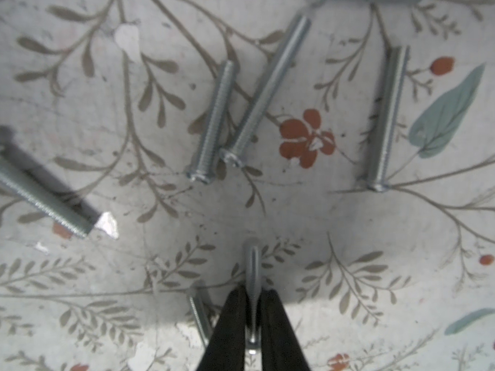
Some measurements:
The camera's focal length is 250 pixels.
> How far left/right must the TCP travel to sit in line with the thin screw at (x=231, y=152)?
8 millimeters to the left
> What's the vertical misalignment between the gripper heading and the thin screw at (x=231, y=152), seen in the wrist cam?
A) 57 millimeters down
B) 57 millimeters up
B) 57 millimeters up
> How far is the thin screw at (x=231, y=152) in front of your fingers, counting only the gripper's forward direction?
6 millimeters
